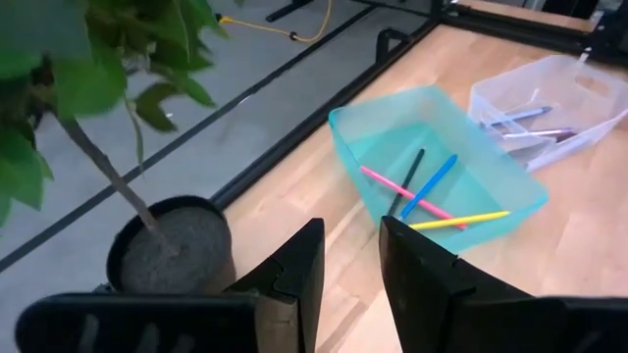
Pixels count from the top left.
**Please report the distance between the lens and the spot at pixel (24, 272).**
It's 147.6 centimeters away.

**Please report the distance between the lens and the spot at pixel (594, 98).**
It's 49.9 centimeters away.

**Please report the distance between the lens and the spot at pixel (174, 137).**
It's 201.7 centimeters away.

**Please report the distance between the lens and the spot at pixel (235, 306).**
It's 3.5 centimeters away.

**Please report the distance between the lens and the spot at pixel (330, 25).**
It's 281.2 centimeters away.

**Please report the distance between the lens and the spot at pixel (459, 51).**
It's 69.5 centimeters away.

